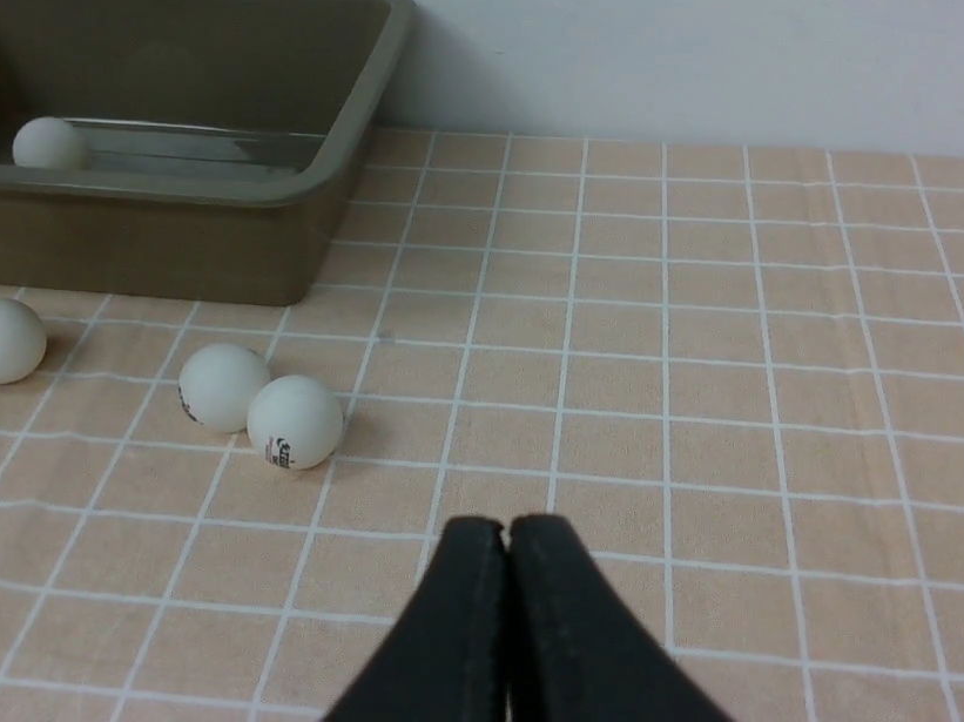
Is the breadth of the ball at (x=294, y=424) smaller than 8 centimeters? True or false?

true

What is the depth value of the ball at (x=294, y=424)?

Close to 44.1 centimeters.

